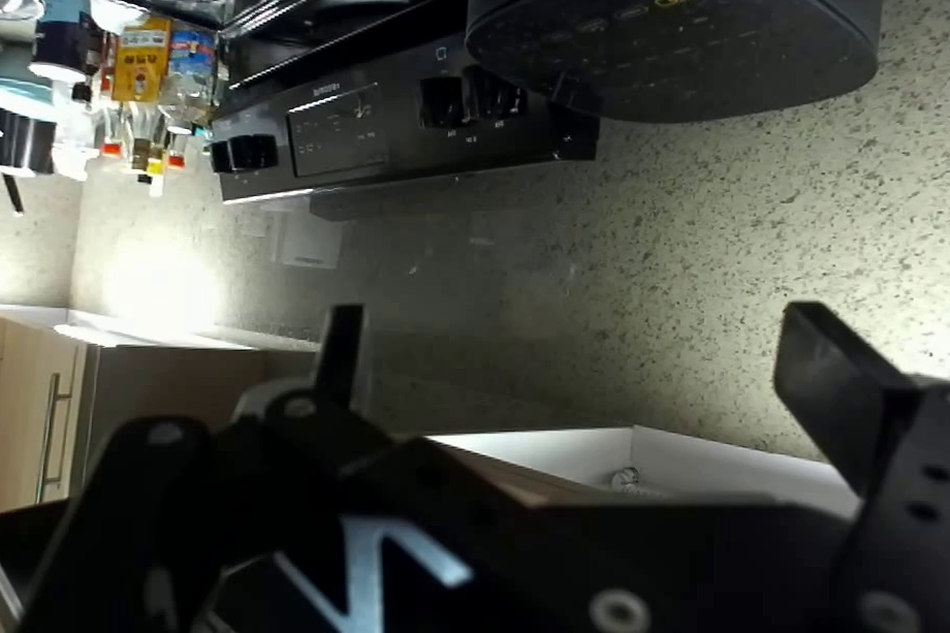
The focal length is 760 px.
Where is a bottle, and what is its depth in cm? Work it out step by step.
Position in the image: (191, 61)
Edges: (177, 133), (200, 30)
Size in the image = sqrt((200 - 177)^2 + (133 - 30)^2) = 106 px
Actual size ≈ 17.3 cm
Depth = focal length * actual size / size in the image = 760 * 17.3 / 106 = 124.0 cm
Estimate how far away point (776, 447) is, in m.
0.62
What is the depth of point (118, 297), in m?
2.05
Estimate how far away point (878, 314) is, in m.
0.57
